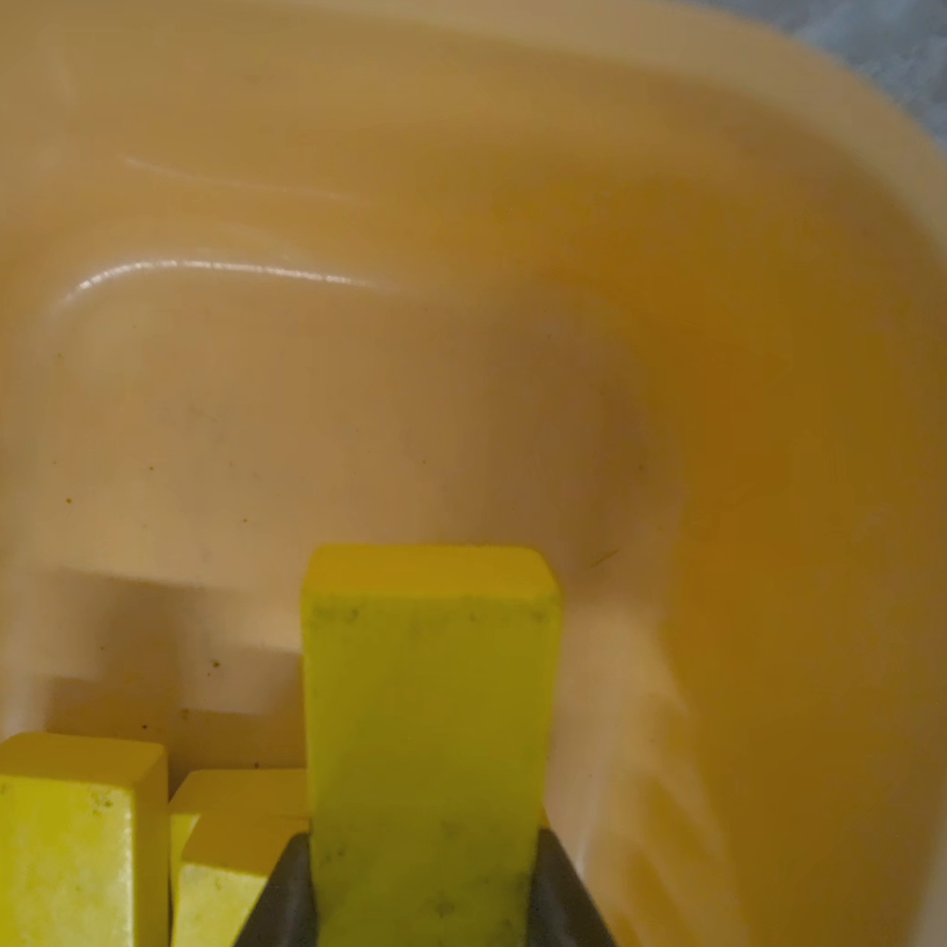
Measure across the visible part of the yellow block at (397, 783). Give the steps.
Actual size ≈ 2.9 cm
Edges: (309, 783), (543, 783)
Size in pixels = 543 − 309 = 234 px
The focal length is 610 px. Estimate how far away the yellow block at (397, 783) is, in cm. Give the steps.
Depth = focal length × actual size / size in pixels = 610 × 2.9 / 234 = 7.6 cm
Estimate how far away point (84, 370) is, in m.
0.12
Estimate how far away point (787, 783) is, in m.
0.09
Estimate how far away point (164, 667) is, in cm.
13.3
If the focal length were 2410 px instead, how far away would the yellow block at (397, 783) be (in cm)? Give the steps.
Depth = focal length × actual size / size in pixels = 2410 × 2.9 / 234 = 29.9 cm
